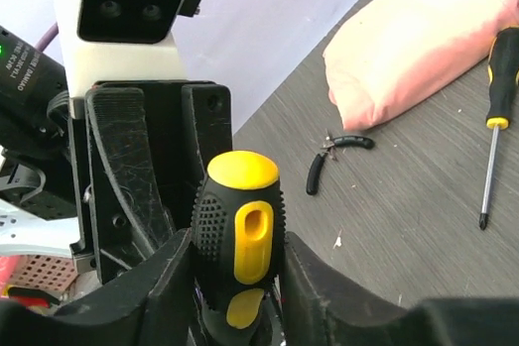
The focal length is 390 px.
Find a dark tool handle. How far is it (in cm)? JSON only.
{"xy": [320, 160], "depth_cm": 50.8}
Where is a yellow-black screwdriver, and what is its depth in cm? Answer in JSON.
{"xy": [509, 49], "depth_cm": 35.8}
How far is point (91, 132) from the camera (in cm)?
16.2
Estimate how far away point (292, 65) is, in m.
0.709
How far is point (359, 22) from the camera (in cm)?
52.1
